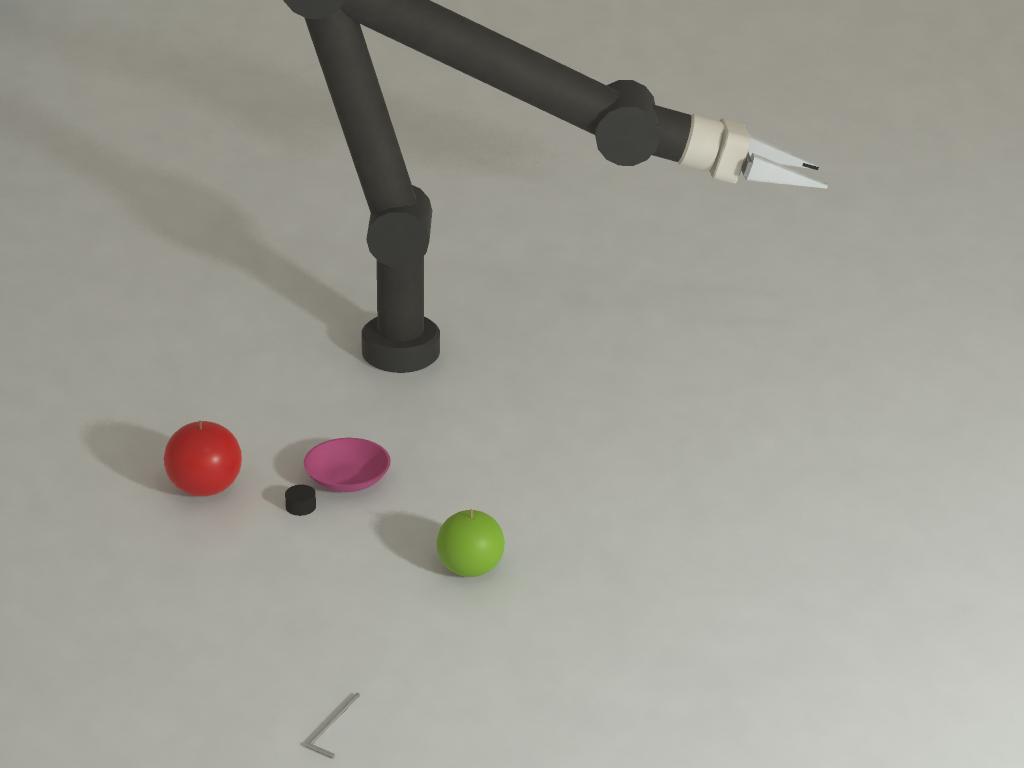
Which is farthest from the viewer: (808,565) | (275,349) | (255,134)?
(255,134)

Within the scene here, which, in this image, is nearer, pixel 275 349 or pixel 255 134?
pixel 275 349

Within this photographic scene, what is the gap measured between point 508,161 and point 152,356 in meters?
0.74

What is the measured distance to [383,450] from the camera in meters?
2.05

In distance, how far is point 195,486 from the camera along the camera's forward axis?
1971 mm

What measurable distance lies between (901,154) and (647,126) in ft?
2.88

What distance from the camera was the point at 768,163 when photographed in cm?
209.0

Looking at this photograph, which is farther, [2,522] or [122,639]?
[2,522]

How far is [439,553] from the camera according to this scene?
1881 mm

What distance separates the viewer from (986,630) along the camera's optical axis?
1.84 m

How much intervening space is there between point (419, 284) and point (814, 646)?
0.69 meters

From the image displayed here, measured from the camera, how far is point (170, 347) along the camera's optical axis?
7.474ft

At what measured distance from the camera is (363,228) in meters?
2.57

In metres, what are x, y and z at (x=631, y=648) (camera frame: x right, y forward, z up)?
(0.118, 1.806, -0.261)

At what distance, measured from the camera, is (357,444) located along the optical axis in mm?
2068

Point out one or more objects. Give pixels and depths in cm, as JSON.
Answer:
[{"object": "bowl", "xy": [347, 464], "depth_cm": 206.0}]

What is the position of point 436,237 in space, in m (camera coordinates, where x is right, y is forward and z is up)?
(-0.105, 2.551, 0.204)

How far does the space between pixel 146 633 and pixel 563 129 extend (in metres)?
1.33
